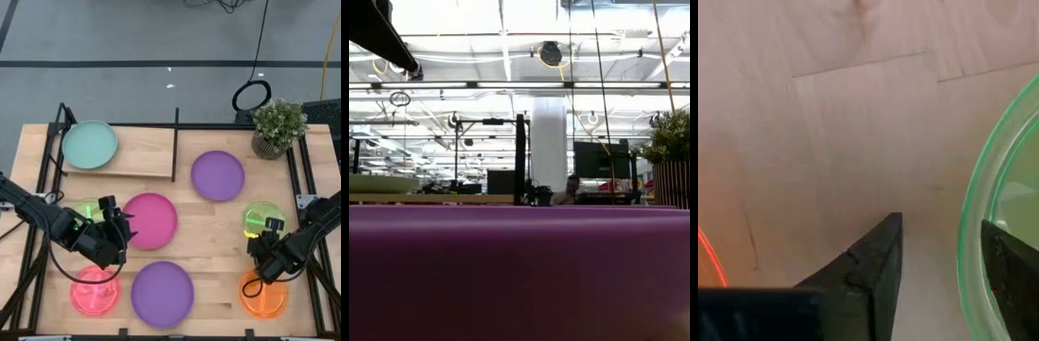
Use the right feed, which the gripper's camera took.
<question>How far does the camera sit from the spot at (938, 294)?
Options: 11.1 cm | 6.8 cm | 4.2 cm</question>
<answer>11.1 cm</answer>
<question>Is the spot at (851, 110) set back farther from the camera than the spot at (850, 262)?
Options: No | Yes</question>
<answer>Yes</answer>
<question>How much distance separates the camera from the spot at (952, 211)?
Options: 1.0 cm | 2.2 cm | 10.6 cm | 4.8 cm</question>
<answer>10.6 cm</answer>
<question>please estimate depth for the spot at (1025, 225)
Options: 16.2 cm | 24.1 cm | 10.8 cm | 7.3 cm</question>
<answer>10.8 cm</answer>
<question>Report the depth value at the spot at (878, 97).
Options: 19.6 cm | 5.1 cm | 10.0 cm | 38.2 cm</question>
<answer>10.0 cm</answer>
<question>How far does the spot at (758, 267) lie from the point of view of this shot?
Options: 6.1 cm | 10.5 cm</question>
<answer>10.5 cm</answer>
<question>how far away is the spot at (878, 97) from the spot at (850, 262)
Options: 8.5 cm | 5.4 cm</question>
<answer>5.4 cm</answer>
